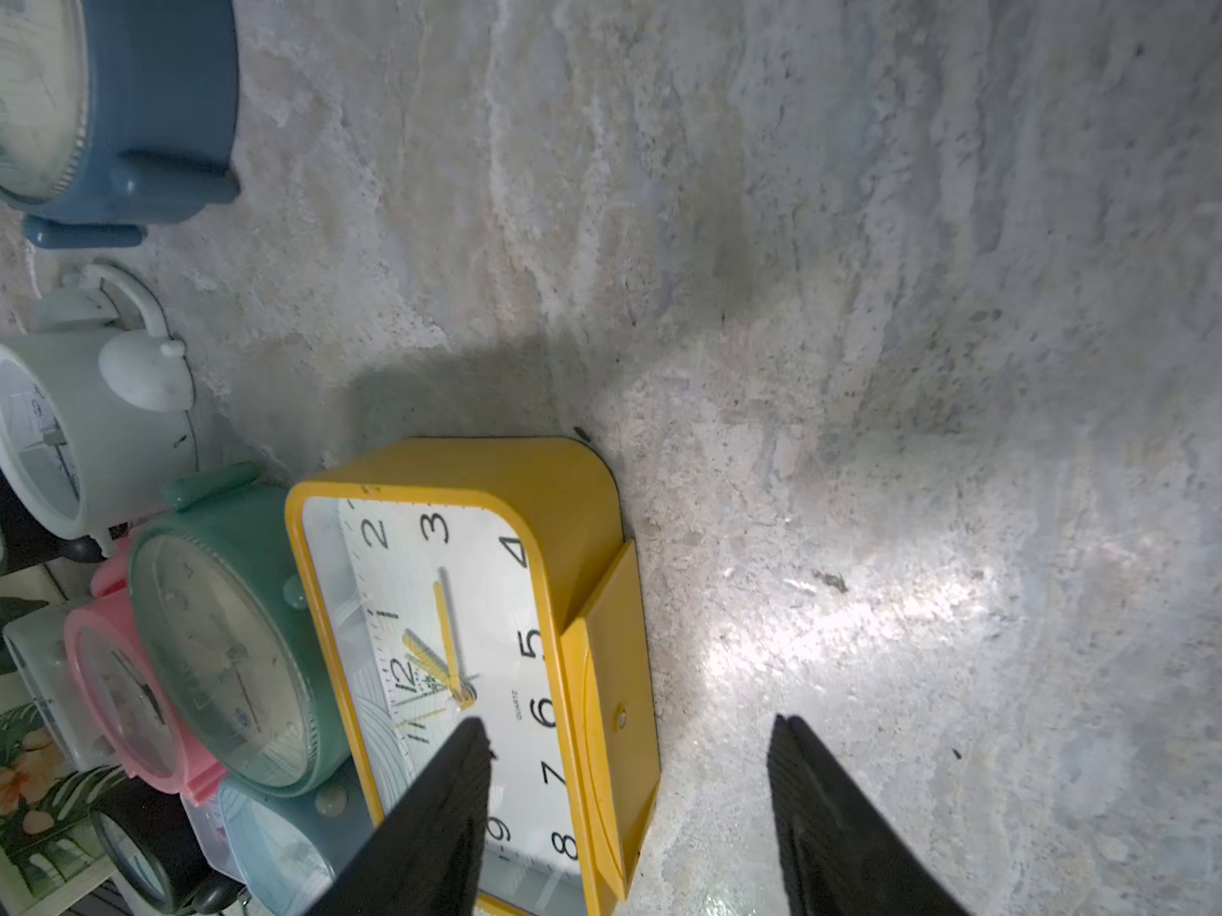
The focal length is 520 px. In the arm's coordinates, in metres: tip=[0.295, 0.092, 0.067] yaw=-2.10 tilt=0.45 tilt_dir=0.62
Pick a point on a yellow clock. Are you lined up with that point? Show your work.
Yellow clock: at (466, 562)
Going straight down, the gripper lands at: (715, 574)
Offset right in the picture ≈ -0.064 m
Offset up in the picture ≈ 0.005 m
Picture right, in the arm's axes = (cos(yaw), sin(yaw)) = (cos(-2.10), sin(-2.10)) = (-0.505, -0.863)
Picture up, in the arm's axes = (-sin(yaw), cos(yaw)) = (0.863, -0.505)
Move = offset right × picture right + offset up × picture up = -0.064 × (-0.505, -0.863) + 0.005 × (0.863, -0.505) = (0.037, 0.053) m
Target = tip + move = (0.295, 0.092) + (0.037, 0.053) = (0.332, 0.145) m
Distance to move = √(0.037² + 0.053²) = 0.065 m
Lined up (within 0.02 m)? 0.065 ≥ 0.02, so no
